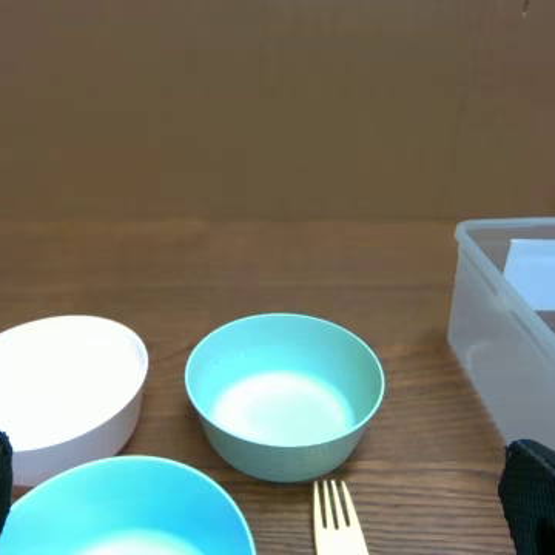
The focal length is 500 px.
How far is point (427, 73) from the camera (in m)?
0.53
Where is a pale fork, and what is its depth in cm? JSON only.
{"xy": [339, 518], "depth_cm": 26.5}
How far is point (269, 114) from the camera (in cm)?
55.2
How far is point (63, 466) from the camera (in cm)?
26.1
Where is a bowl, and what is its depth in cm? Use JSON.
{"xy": [284, 378], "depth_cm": 35.5}
